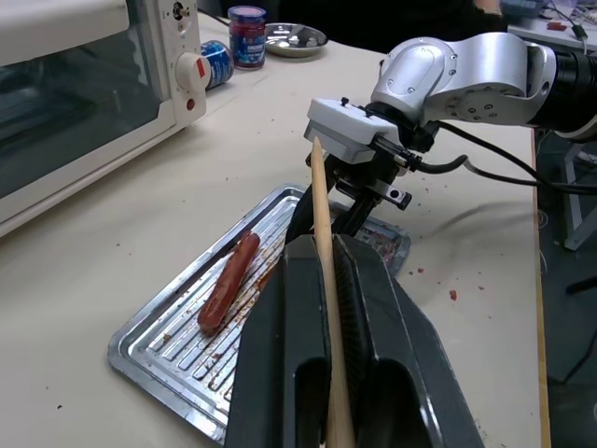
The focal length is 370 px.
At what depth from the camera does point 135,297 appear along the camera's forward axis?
262 mm

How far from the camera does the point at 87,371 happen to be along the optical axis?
0.728 feet

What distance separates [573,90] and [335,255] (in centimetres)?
29.3

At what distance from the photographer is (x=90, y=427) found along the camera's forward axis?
201 millimetres

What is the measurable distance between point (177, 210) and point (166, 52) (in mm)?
155

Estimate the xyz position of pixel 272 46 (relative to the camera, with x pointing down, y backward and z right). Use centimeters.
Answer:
(-32.1, -65.7, -3.9)

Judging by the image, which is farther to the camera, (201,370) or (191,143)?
(191,143)

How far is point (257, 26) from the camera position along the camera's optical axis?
58.8 cm

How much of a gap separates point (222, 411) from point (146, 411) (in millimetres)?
43

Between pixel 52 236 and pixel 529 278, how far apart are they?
405 mm

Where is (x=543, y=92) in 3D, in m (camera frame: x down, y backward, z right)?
(-0.100, -0.272, 0.187)

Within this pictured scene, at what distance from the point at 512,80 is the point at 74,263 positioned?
13.88 inches

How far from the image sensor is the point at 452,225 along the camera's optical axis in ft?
1.17

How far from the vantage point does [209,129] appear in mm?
447

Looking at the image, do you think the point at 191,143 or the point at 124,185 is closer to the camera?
the point at 124,185

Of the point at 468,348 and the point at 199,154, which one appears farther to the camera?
the point at 199,154

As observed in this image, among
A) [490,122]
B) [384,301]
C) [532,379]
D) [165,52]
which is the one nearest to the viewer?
[384,301]

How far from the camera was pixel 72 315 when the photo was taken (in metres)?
0.25

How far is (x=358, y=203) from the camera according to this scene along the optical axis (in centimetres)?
28.9

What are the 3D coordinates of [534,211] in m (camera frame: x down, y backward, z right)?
(-0.015, -0.390, 0.257)

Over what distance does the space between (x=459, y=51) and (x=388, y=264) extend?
177 millimetres

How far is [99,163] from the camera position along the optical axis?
0.33 meters

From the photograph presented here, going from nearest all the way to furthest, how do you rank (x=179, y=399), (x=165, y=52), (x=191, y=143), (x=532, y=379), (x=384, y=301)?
(x=384, y=301), (x=179, y=399), (x=532, y=379), (x=165, y=52), (x=191, y=143)
